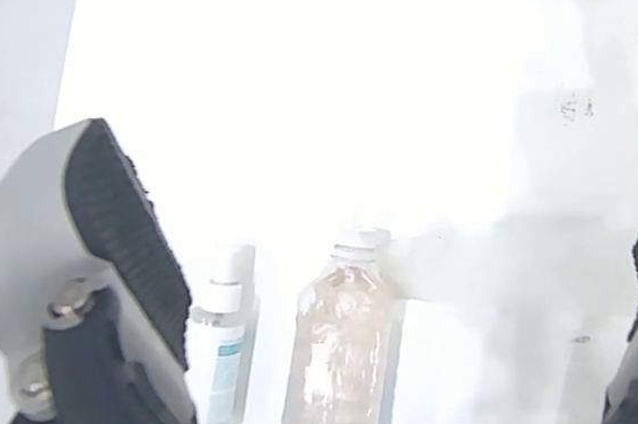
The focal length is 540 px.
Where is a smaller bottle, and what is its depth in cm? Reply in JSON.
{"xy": [215, 319], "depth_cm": 38.3}
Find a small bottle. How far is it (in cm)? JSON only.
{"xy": [344, 311], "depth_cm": 37.3}
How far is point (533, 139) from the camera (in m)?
0.400
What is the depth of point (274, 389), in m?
0.402
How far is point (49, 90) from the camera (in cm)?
110.1
